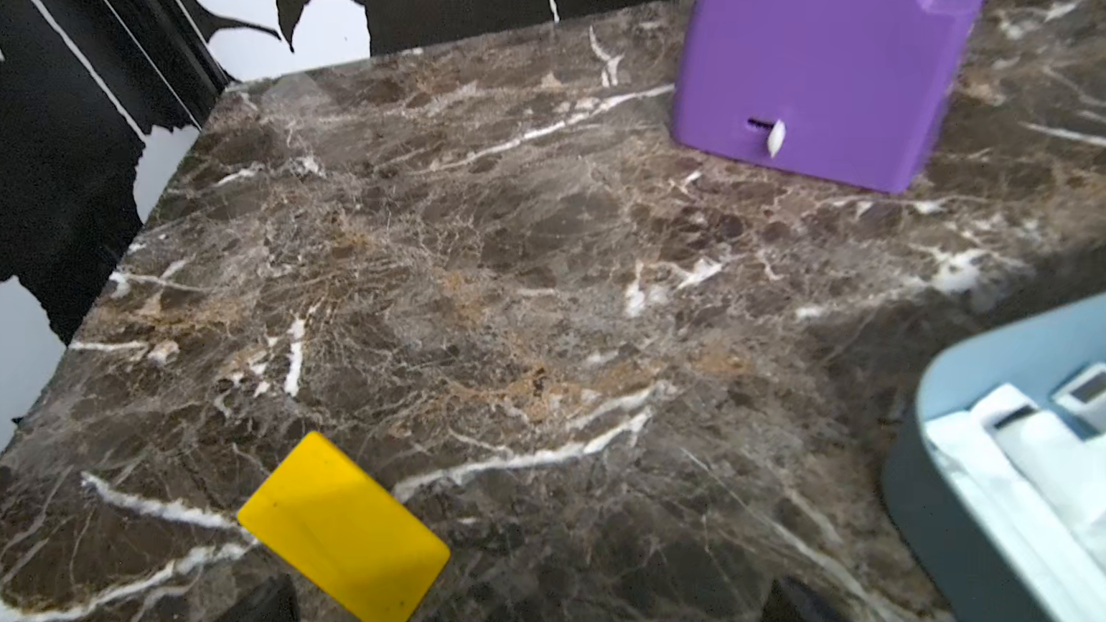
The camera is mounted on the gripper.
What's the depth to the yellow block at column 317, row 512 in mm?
136 mm.

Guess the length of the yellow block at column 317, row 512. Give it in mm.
It measures roughly 57 mm.

